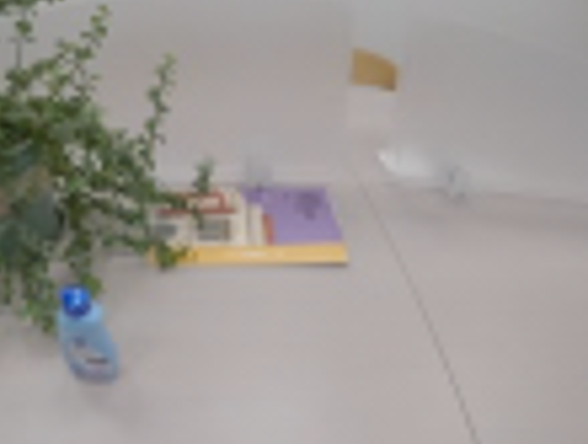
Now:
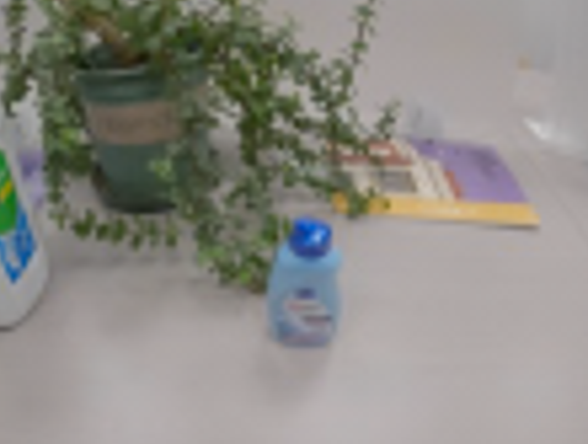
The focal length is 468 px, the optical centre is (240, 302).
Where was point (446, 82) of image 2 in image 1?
[273, 132]
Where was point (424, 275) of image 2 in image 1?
[214, 317]
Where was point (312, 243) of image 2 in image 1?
[75, 305]
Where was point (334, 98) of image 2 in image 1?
[137, 170]
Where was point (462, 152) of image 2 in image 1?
[290, 195]
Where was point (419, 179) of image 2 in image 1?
[236, 226]
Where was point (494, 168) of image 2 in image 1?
[316, 208]
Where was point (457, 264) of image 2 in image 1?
[248, 305]
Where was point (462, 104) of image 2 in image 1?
[291, 150]
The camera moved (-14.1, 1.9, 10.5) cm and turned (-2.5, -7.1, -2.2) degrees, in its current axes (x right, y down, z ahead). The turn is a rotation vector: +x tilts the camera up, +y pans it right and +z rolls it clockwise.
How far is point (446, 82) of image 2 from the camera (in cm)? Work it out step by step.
Match in image 1: (273, 132)
Lens distortion: too large to triangulate
Depth ≈ 54.7 cm
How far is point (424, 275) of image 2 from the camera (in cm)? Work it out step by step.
Match in image 1: (214, 317)
Lens distortion: too large to triangulate
Depth ≈ 42.4 cm
